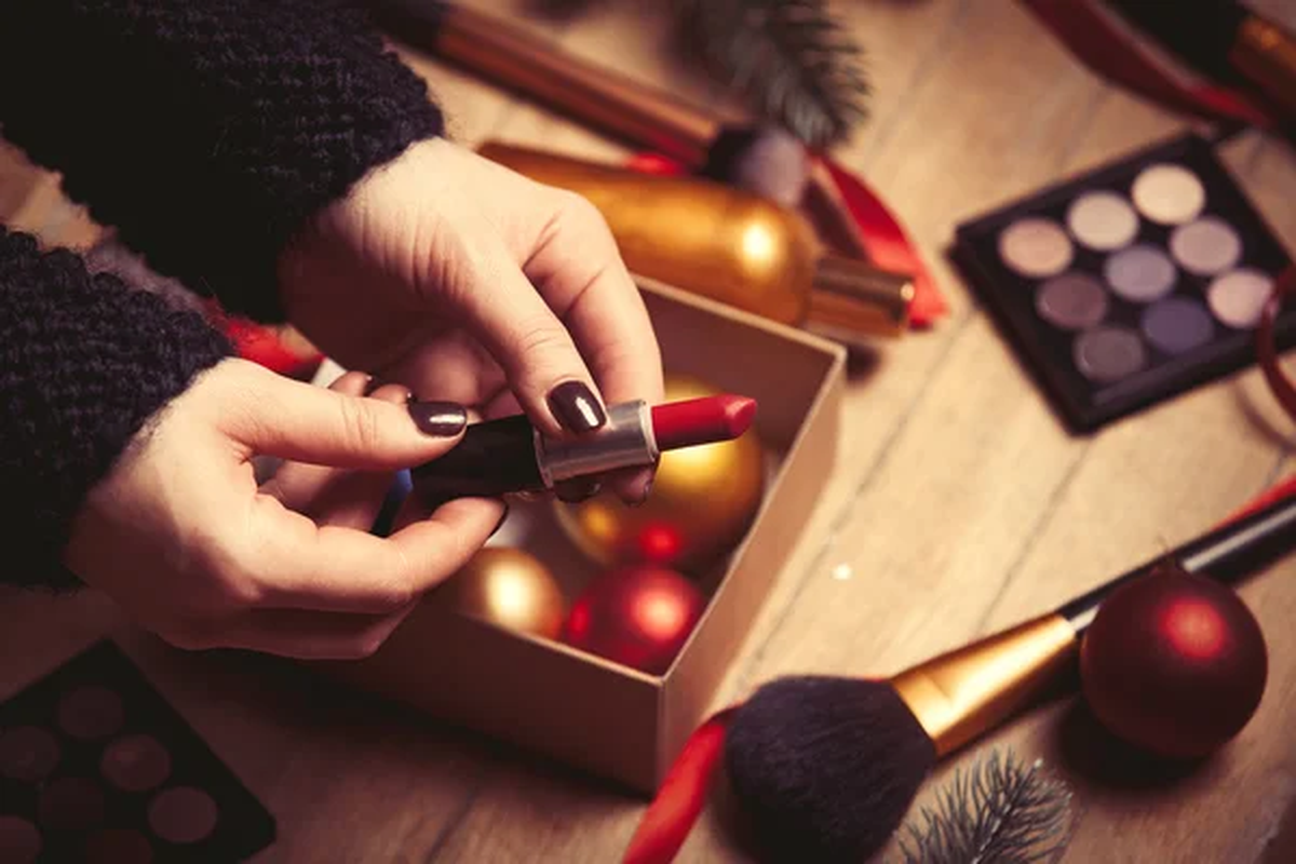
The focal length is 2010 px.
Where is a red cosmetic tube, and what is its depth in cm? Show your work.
Pixel: (575, 456)
Edge pixels: (411, 478), (752, 413)
Apparent span = sqrt((752 - 411)^2 + (478 - 413)^2) = 347 px
Physical span: about 9.2 cm
Distance = focal length * physical span / apparent span = 2010 * 9.2 / 347 = 53.3 cm
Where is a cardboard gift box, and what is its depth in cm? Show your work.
Pixel: (599, 687)
Edge pixels: (495, 735), (832, 346)
Apparent span = sqrt((832 - 495)^2 + (735 - 346)^2) = 515 px
Physical span: about 15.2 cm
Distance = focal length * physical span / apparent span = 2010 * 15.2 / 515 = 59.3 cm
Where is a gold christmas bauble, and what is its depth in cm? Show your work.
Pixel: (677, 502)
Edge pixels: (590, 556), (761, 450)
Apparent span = sqrt((761 - 590)^2 + (556 - 450)^2) = 201 px
Physical span: about 6.0 cm
Distance = focal length * physical span / apparent span = 2010 * 6.0 / 201 = 60.0 cm
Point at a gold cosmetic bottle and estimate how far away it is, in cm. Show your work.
Pixel: (729, 247)
Edge pixels: (487, 143), (906, 325)
Apparent span = sqrt((906 - 487)^2 + (325 - 143)^2) = 457 px
Physical span: about 14.6 cm
Distance = focal length * physical span / apparent span = 2010 * 14.6 / 457 = 64.2 cm
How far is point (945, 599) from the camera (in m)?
0.631
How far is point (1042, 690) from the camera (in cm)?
59.9
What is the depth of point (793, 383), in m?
0.623
